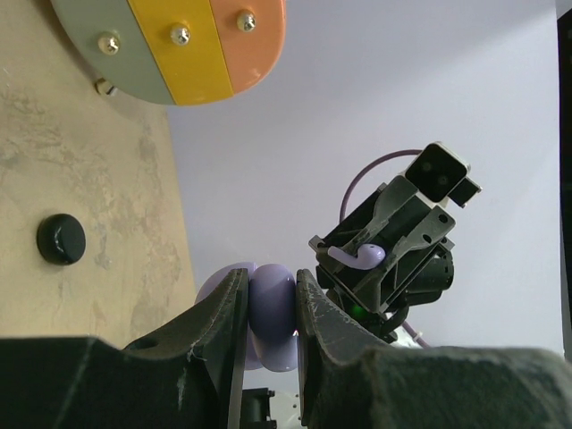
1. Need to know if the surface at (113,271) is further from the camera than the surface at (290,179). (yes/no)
No
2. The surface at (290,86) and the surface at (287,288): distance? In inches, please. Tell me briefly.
approx 28.2 inches
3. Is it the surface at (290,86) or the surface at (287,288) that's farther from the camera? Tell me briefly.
It would be the surface at (290,86).
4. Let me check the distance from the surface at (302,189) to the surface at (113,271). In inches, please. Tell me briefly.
Around 18.2 inches, point to point.
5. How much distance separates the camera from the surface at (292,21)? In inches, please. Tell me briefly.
Close to 30.3 inches.
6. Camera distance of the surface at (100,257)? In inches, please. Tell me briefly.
Roughly 15.9 inches from the viewpoint.
